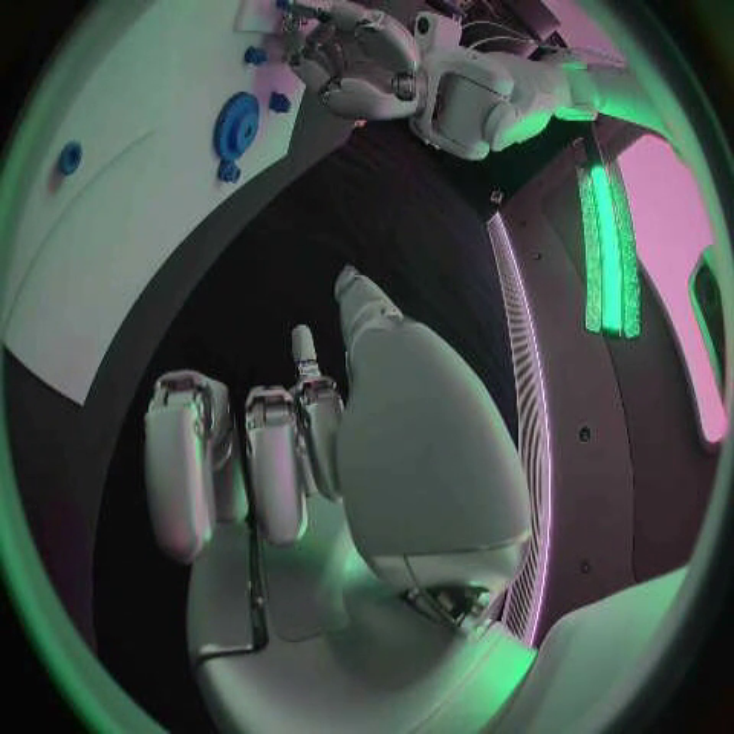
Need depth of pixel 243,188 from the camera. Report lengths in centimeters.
around 23.1 cm
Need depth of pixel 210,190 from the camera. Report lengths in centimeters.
around 15.8 cm
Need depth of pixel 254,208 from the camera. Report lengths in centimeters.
around 29.5 cm
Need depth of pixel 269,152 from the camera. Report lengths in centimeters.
around 22.2 cm
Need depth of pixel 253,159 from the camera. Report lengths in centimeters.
around 19.8 cm
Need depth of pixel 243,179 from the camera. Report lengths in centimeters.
around 20.6 cm
